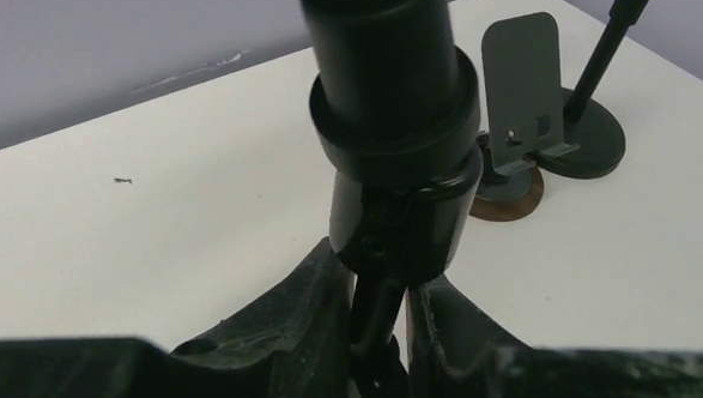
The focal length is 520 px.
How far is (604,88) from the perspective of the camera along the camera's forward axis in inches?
20.47

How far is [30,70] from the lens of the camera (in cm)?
37.8

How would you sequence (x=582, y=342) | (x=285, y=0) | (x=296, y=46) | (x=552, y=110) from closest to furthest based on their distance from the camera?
(x=582, y=342), (x=552, y=110), (x=285, y=0), (x=296, y=46)

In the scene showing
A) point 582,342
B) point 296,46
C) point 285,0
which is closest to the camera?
point 582,342

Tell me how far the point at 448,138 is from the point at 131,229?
1.020 ft

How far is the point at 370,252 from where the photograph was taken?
3.91 inches

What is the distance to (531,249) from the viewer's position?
36.7cm

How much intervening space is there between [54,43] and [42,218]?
12.5cm

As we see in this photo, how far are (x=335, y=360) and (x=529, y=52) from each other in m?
0.283

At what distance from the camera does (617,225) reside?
392 millimetres

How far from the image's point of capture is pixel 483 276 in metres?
0.347

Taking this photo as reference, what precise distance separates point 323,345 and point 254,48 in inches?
17.06

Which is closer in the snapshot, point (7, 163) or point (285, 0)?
point (7, 163)

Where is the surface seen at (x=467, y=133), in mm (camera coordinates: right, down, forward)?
(18, -10, 81)

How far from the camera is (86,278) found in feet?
1.046

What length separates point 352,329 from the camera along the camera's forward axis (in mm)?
120

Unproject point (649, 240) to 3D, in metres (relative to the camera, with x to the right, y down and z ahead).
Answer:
(0.232, 0.032, 0.385)

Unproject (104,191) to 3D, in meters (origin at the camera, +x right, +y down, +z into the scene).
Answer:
(-0.165, -0.005, 0.364)

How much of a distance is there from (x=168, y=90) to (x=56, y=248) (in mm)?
175

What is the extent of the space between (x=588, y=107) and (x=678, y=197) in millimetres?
111

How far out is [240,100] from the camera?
44.2 cm

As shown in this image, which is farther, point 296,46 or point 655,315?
point 296,46

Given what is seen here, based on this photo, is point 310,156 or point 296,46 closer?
point 310,156
